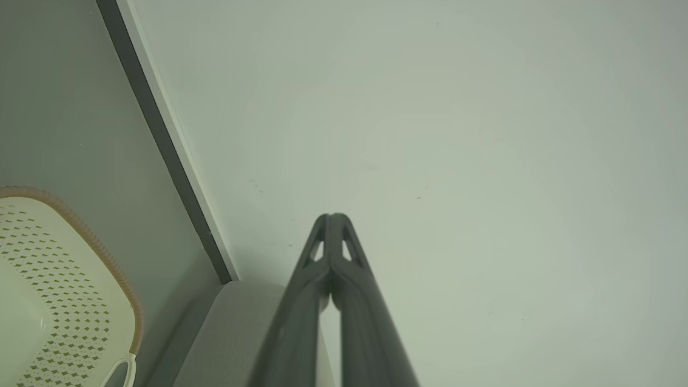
Operator: the depth at pixel x=62, y=6?
Robot: Estimated at 43 centimetres.
Operator: I'm wondering how far pixel x=556, y=20 is from pixel x=185, y=89.
Robot: About 68 centimetres.
Operator: Tell me if pixel x=243, y=229 is farther away than pixel x=340, y=62. Reply YES or NO.
Robot: YES
Operator: distance from camera to pixel x=185, y=89?
Robot: Around 57 centimetres.
Operator: I want to know how far pixel x=557, y=261 is from pixel x=62, y=6.
Robot: That's roughly 110 centimetres.
Operator: depth of pixel x=557, y=261
Robot: Close to 70 centimetres.
Operator: What depth would a depth sensor at the camera report for pixel x=475, y=268?
Robot: 75 centimetres.
